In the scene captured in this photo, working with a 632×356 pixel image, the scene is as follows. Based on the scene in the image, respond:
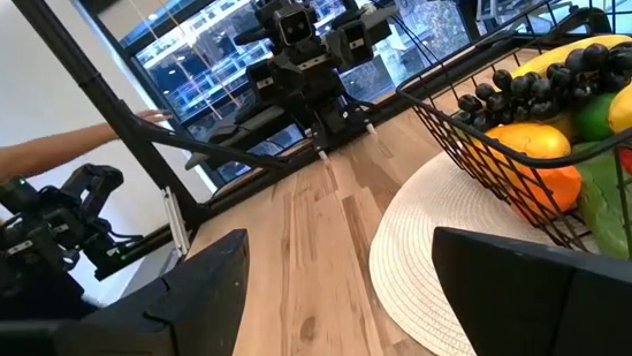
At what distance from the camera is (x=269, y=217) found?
0.646 metres

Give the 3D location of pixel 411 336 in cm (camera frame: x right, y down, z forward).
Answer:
(7.5, 12.5, 29.4)

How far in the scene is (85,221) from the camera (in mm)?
798

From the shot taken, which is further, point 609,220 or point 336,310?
point 336,310

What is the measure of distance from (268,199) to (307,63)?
0.281 meters

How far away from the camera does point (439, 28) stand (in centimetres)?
329.4

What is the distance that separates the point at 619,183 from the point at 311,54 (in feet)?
1.464

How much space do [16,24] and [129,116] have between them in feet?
6.307

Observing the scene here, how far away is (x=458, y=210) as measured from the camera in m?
0.394

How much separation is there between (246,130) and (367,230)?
2.575 feet

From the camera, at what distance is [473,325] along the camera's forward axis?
0.288 ft

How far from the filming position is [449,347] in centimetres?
27.0

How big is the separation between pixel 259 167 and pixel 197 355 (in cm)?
72.8

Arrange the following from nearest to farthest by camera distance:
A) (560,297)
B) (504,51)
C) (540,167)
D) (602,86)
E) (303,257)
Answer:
(560,297) < (540,167) < (602,86) < (303,257) < (504,51)

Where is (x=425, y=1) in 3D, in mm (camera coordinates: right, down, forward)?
(939, -1515, 3212)

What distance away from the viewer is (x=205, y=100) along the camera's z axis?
3283mm

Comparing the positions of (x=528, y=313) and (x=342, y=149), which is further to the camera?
(x=342, y=149)

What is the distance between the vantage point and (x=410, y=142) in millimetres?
603

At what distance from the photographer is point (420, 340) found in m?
0.287

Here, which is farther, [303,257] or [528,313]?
[303,257]

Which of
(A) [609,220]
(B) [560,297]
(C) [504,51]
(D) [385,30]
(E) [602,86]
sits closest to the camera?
(B) [560,297]

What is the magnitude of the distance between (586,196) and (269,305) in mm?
321

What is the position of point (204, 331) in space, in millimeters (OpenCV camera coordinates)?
(-21, 29, 70)
